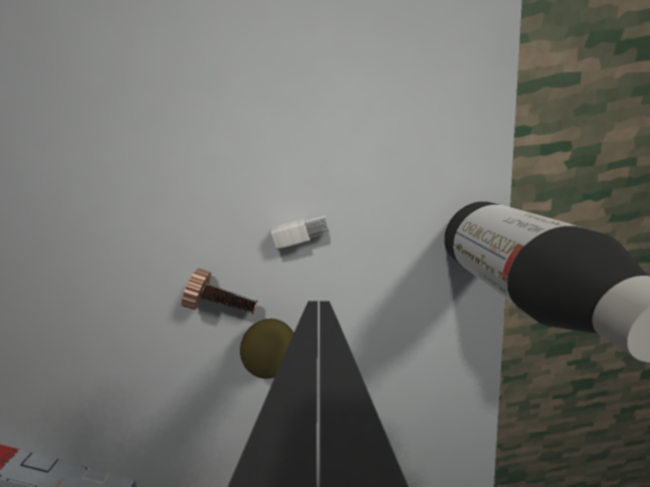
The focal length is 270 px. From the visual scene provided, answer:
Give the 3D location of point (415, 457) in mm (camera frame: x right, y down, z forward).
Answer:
(96, 227, 291)

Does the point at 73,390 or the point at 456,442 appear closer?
the point at 73,390

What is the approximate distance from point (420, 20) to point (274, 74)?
9.5 centimetres

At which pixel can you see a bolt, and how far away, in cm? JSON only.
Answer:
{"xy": [212, 293], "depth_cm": 19.8}

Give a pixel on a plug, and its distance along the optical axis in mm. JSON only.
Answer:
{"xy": [299, 231], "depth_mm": 190}

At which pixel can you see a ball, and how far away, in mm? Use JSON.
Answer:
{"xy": [265, 347], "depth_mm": 190}

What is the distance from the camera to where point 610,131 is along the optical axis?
0.793 metres

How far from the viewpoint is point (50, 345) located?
8.78 inches

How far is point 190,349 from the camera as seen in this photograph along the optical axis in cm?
23.2

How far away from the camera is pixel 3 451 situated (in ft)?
0.818

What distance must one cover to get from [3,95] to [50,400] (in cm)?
24.3

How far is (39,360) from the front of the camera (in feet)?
0.744

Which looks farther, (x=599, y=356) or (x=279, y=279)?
(x=599, y=356)

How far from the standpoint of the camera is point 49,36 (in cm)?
15.9

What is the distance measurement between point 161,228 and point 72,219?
0.196 feet

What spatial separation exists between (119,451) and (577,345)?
4.602 feet

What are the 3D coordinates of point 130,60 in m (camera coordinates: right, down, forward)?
(-0.117, -0.110, 0.165)

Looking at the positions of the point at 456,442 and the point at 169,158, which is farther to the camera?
the point at 456,442

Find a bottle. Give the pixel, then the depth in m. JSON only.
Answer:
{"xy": [556, 272], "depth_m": 0.123}

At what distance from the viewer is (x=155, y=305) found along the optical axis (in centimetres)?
21.7

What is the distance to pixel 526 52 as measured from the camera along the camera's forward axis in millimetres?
715
